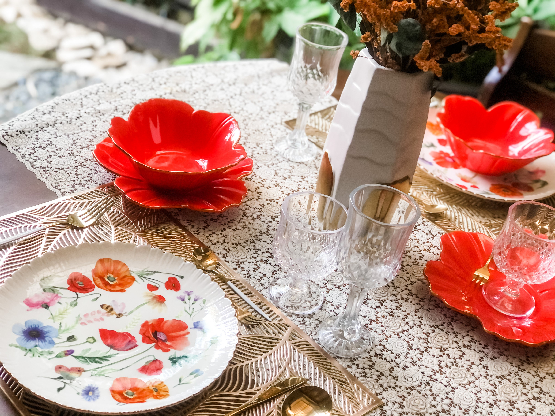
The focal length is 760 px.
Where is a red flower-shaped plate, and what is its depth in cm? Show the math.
Position in the image: (175, 199)
Opposite edges: (95, 158), (243, 196)
Size in the image = √((243 - 95)² + (196 - 158)²) = 153 px
Real size ≈ 19.0 cm
Distance = focal length · real size / size in the image = 760 · 19.0 / 153 = 94.4 cm
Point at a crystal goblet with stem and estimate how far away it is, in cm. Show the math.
Position in the image: (368, 259)
Opposite edges: (339, 356), (389, 186)
Size in the image = √((389 - 339)² + (356 - 186)²) = 177 px
Real size ≈ 18.2 cm
Distance = focal length · real size / size in the image = 760 · 18.2 / 177 = 78.1 cm
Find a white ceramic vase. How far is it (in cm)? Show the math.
Position in the image: (375, 130)
Opposite edges: (343, 203), (402, 72)
Size in the image = √((402 - 343)² + (203 - 72)²) = 144 px
Real size ≈ 16.4 cm
Distance = focal length · real size / size in the image = 760 · 16.4 / 144 = 86.6 cm
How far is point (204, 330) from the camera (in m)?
0.775
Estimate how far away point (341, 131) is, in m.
0.893
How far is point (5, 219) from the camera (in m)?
0.873
